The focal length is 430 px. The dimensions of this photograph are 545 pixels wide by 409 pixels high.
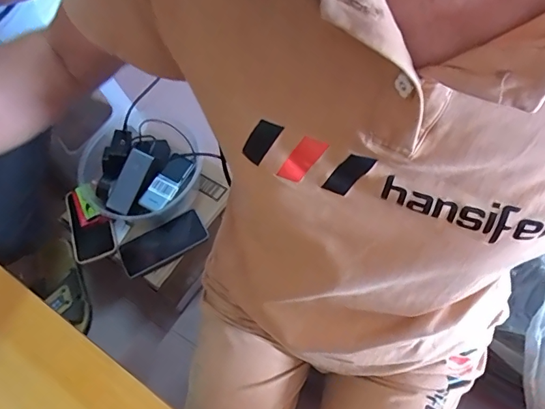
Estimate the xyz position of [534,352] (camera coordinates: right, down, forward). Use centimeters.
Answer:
(35.3, 20.0, 58.1)

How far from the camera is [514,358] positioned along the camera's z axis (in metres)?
0.665

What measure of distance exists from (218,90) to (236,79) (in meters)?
0.024

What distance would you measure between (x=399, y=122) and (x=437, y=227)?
0.266 feet

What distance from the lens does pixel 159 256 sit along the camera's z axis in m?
0.815

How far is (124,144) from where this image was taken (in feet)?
2.742

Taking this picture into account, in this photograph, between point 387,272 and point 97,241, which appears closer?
point 387,272

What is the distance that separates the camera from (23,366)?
42.0cm

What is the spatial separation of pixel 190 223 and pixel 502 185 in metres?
0.666

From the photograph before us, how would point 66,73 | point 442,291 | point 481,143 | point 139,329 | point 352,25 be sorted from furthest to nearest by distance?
point 139,329, point 66,73, point 442,291, point 481,143, point 352,25

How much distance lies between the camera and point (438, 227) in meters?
0.255

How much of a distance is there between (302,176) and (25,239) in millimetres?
675

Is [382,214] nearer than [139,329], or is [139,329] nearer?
[382,214]

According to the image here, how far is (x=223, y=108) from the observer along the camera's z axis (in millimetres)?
279

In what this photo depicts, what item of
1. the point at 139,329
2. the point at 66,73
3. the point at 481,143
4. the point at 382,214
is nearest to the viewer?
the point at 481,143

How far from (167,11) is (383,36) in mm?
139

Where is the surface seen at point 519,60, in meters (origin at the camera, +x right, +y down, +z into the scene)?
(0.095, -0.055, 0.166)

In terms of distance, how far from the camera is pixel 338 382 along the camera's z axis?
0.515 meters

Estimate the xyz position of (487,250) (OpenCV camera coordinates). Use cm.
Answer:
(12.7, 2.7, 25.5)

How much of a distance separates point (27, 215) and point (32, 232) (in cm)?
3.5

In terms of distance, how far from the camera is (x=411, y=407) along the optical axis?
443 mm

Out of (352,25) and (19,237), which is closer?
(352,25)

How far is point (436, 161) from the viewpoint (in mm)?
224
